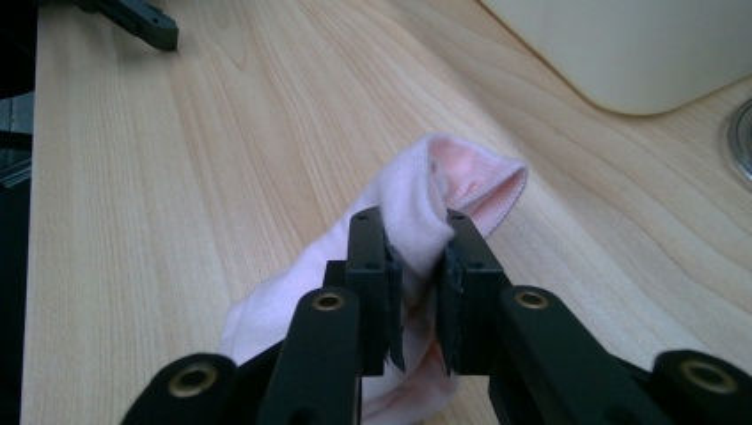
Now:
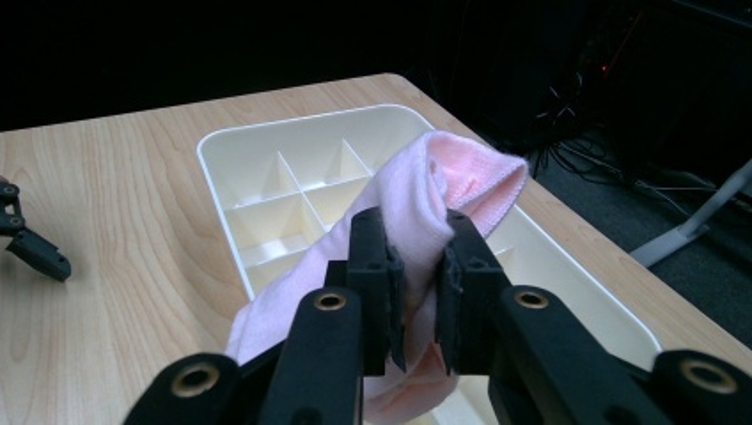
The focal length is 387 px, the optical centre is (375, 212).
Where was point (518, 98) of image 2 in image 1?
out of view
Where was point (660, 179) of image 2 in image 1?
out of view
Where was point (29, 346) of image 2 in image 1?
[229, 18]
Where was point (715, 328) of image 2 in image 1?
out of view
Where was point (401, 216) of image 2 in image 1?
moved
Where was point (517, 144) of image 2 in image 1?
out of view
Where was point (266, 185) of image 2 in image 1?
out of view
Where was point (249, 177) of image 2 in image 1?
out of view
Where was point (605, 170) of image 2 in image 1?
out of view
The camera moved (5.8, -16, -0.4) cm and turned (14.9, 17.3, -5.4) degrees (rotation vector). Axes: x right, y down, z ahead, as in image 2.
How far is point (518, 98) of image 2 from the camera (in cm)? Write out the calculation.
Match in image 1: out of view, so can't triangulate
Depth ~ 149.4 cm
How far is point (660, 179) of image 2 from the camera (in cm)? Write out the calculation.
Match in image 1: out of view, so can't triangulate
Depth ~ 161.3 cm
